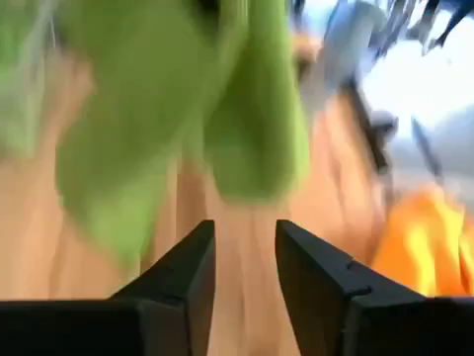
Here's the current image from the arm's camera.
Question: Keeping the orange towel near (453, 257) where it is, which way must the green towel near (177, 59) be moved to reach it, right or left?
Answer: right

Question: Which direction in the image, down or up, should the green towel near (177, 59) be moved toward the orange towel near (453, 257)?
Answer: down

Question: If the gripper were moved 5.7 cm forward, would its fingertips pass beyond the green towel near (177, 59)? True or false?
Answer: true

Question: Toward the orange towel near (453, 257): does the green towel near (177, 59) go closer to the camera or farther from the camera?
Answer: farther

